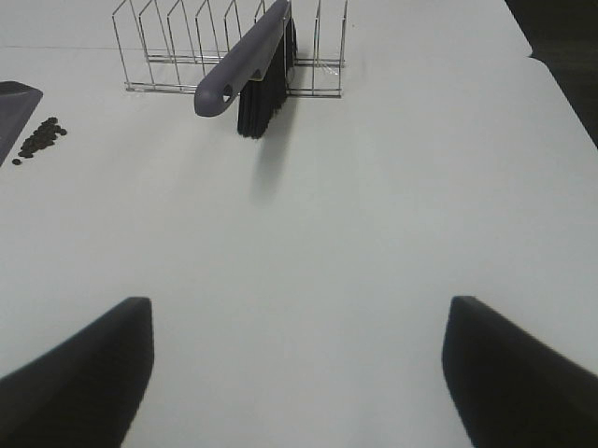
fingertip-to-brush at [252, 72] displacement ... 40mm left, 30mm up, 407mm forward.
